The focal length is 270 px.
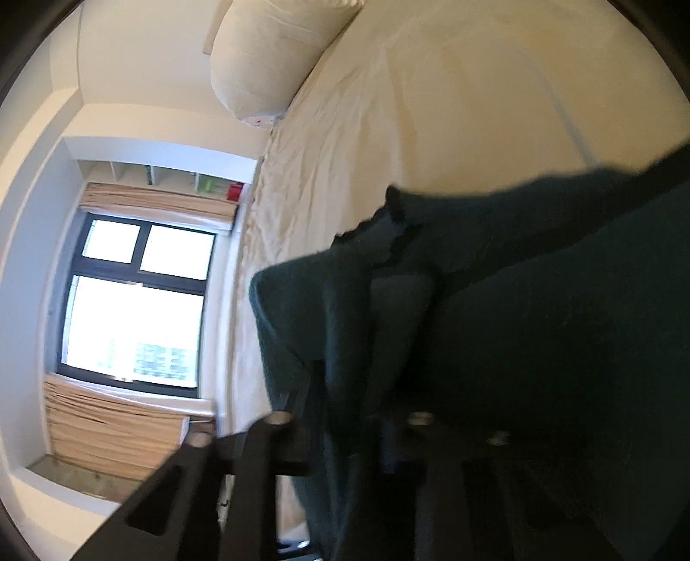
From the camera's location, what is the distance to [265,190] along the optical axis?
2.297 feet

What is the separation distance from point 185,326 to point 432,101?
2415 mm

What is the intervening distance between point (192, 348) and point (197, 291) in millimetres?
514

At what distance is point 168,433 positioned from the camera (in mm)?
1566

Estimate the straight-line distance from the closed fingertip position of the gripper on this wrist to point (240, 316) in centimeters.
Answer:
64.6

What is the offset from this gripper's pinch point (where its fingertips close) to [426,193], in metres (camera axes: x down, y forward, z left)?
(-0.110, 0.038, -0.055)

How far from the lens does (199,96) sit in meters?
1.320

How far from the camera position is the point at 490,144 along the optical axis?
12.0cm

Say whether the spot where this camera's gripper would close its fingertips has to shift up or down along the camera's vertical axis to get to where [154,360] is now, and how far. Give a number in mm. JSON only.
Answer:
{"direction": "down", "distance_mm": 479}

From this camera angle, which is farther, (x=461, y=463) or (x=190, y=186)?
(x=190, y=186)

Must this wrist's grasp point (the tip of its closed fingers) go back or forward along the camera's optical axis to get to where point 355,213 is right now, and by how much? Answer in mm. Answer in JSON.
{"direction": "forward", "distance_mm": 123}

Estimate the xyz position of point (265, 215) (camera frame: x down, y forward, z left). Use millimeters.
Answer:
(-215, 625, 198)

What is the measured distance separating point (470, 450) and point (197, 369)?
2431 millimetres

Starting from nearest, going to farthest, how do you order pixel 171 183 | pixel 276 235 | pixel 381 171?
pixel 381 171, pixel 276 235, pixel 171 183

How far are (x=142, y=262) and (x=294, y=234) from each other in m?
2.312

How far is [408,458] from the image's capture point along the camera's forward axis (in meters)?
0.068

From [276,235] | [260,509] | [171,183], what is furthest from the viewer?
[171,183]

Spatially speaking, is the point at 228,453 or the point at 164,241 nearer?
the point at 228,453

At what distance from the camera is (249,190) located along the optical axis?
6.101ft

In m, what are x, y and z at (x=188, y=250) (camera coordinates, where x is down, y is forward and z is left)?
(-0.465, 2.136, 1.450)

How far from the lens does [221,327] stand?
6.664 ft

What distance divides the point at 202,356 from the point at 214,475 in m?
2.317

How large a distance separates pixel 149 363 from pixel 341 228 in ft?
7.739

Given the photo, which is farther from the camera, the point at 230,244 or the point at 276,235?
the point at 230,244

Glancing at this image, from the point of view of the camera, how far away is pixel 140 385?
1716mm

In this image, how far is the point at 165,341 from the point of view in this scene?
1.921 m

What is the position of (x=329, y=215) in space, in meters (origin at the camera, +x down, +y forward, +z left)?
(-0.101, 0.306, 0.018)
